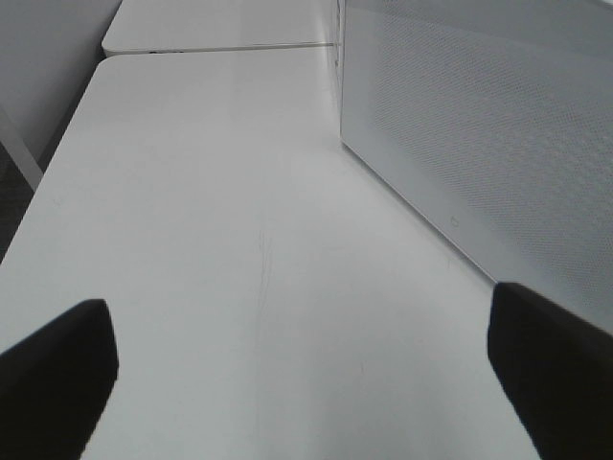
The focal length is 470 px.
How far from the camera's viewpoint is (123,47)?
72.7 centimetres

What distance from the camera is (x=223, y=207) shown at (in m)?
0.50

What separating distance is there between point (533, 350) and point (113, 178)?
0.51 meters

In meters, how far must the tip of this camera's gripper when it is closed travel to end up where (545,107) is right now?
0.25

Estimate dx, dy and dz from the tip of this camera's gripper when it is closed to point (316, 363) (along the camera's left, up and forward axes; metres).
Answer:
(-0.010, -0.092, 0.258)

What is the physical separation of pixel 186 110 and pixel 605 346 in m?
0.59

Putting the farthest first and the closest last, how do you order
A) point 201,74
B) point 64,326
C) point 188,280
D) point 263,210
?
point 201,74
point 263,210
point 188,280
point 64,326

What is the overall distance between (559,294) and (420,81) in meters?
0.20

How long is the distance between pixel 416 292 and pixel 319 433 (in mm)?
144

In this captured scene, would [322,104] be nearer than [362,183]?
No

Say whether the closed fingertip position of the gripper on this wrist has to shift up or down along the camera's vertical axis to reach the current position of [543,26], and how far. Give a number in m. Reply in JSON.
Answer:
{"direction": "up", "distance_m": 0.137}

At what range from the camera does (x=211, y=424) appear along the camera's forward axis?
0.35 meters

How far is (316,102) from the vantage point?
0.61 metres

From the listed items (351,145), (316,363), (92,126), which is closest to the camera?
(316,363)

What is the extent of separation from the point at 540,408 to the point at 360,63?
0.39m

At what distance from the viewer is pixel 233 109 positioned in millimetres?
610

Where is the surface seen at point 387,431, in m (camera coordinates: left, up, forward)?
(-0.059, -0.160, 0.342)

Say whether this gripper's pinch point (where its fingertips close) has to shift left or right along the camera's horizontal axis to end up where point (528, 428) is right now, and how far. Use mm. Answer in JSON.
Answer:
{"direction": "right", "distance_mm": 50}

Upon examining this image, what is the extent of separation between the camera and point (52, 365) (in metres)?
0.09

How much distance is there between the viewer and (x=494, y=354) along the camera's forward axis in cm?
12.0

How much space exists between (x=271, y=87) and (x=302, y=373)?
0.40 metres

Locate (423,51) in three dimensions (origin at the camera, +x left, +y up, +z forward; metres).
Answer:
(-0.092, 0.123, 0.369)

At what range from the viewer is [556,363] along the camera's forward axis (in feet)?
0.31

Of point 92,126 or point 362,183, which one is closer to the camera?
point 362,183

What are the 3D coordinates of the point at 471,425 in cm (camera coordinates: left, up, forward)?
(-12.0, -15.5, 34.2)

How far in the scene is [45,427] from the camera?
9.1 cm

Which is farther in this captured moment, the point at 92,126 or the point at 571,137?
the point at 92,126
